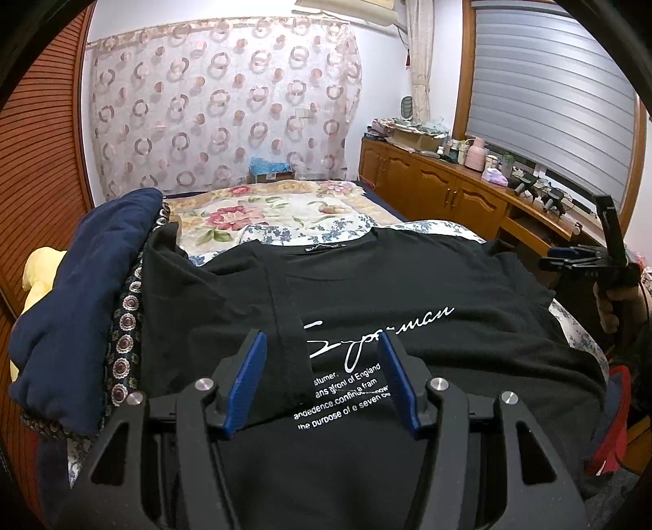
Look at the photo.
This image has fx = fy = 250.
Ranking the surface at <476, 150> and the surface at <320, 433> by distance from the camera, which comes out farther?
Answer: Probably the surface at <476, 150>.
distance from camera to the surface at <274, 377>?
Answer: Looks like 0.18 metres.
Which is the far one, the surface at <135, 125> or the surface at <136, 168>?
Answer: The surface at <136, 168>, by depth.
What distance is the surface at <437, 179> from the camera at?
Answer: Approximately 1.45 metres.
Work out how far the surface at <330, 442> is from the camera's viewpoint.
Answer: Around 0.15 metres.
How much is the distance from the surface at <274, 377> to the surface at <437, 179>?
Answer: Somewhere around 1.65 metres.
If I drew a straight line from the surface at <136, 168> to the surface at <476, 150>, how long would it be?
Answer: The distance is about 2.53 metres.
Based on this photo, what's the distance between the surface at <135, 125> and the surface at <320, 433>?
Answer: 2.17 metres or so.
